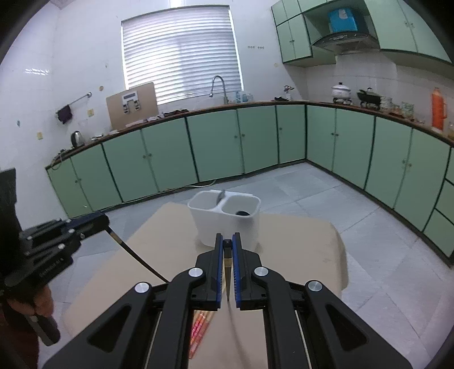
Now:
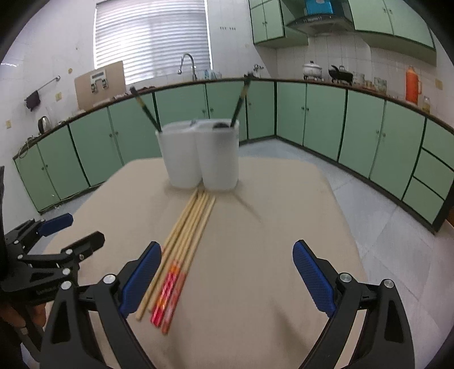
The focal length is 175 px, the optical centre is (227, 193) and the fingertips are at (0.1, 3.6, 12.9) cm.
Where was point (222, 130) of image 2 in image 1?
[244, 216]
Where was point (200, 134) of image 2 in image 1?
[225, 215]
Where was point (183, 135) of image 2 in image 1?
[210, 212]
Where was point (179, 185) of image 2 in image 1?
[207, 243]
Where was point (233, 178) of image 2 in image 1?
[253, 245]
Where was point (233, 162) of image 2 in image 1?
[253, 237]
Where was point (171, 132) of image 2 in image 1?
[200, 208]
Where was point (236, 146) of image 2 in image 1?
[255, 224]
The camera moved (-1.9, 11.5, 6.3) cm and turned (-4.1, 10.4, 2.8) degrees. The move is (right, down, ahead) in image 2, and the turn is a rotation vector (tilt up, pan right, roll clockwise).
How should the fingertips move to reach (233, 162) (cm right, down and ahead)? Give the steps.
Same point in image 1: (253, 237)
Lens distortion: small
Corrected for the turn = (253, 237) rotated by (4.1, -10.4, -2.8) degrees = (223, 223)
Shift in y = 223 − 162 = 61 px
Pixels from centre = 223 − 193 = 30 px
Depth = (focal length × move down − pixels from centre × move ahead) / shift = (175 × 11.5 − 30 × 6.3) / 61 = (2012.5 − 189) / 61 = 1823.5 / 61 = 29.9 cm
Right of the camera = (x − centre x) × depth / focal length = (233 − 227) × 29.9 / 175 = 1.0 cm
Down from the camera = (y − centre y) × depth / focal length = (162 − 193) × 29.9 / 175 = -5.3 cm
From the fingertips = (right, down, depth) − fingertips = (1.0, -5.3, 29.9) − (0.1, 3.6, 12.9) = (0.9, -8.9, 17.0) cm
If I closed now, would that point be between the fingertips? no
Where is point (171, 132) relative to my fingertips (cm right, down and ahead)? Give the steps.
Same point in image 1: (200, 208)
Lens distortion: too large to triangulate
Depth by eye ≈ 27.2 cm
Right of the camera ≈ -9.3 cm
Down from the camera ≈ -10.1 cm
From the fingertips = (right, down, depth) − fingertips = (-9.3, -10.1, 27.2) − (0.1, 3.6, 12.9) = (-9.4, -13.7, 14.3) cm
If I closed now, would that point be between the fingertips? no
